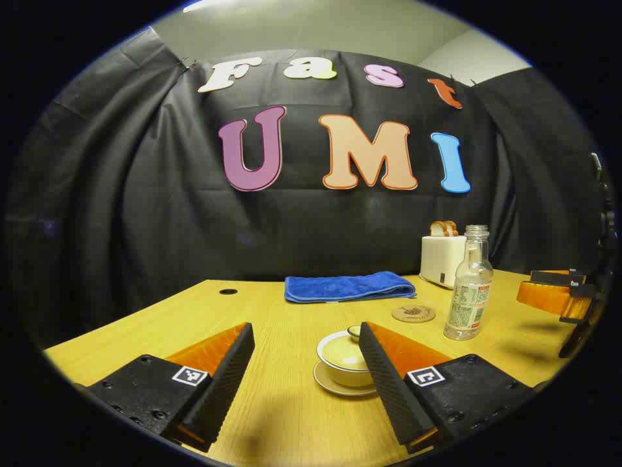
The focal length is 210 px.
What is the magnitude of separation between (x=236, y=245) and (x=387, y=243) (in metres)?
0.50

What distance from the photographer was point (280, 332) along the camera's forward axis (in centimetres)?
31.0

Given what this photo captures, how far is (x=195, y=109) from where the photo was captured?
0.59m

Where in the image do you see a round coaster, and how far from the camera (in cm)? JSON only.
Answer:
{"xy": [413, 313], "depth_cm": 35.0}

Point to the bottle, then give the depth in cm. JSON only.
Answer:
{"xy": [469, 285], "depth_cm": 20.9}

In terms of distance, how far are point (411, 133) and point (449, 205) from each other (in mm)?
335

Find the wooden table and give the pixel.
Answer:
[282, 415]

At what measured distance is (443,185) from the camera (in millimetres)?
625

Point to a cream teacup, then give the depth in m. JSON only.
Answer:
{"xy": [341, 355], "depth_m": 0.154}

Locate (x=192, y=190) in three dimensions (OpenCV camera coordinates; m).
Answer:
(-0.409, -0.172, 0.620)

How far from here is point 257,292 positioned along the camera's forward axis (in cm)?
54.5

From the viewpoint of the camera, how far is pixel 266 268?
2.169 feet

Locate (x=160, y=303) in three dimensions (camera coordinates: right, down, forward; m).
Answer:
(-0.360, 0.187, 0.374)

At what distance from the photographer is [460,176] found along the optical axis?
2.023ft

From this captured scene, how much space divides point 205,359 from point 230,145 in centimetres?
71.1

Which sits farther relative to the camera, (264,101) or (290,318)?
(264,101)

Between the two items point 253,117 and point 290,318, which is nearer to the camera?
point 290,318

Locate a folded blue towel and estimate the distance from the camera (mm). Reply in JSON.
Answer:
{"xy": [347, 287], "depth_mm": 515}

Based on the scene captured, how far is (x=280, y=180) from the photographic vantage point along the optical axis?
624mm

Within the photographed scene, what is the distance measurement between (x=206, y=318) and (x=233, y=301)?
125mm

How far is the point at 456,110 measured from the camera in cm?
63.6
